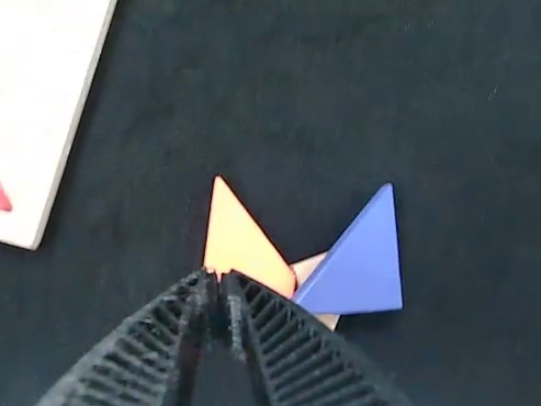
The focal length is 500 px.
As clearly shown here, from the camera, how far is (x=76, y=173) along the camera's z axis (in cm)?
18.8

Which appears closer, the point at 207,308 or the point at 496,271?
the point at 207,308

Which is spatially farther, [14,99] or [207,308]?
[14,99]

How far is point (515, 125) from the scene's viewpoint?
0.228 metres

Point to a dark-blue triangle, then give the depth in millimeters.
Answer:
(361, 259), 189 millimeters

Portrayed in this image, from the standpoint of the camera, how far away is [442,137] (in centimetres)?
22.0

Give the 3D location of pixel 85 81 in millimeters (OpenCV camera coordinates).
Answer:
(-71, -46, 191)

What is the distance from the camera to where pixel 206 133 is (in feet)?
0.655

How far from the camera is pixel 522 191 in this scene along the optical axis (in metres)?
0.223

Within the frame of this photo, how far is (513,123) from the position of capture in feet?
0.746

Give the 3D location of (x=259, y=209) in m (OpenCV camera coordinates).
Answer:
(-0.004, 0.002, 0.199)

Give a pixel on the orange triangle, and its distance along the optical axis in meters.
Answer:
(237, 241), 0.191 meters

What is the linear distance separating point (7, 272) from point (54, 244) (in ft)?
0.062

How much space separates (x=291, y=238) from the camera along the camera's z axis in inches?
7.87

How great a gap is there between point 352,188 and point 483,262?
0.065 meters

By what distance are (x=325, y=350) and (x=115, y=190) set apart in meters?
0.120

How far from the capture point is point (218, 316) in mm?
127

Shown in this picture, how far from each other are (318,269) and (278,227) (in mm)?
24
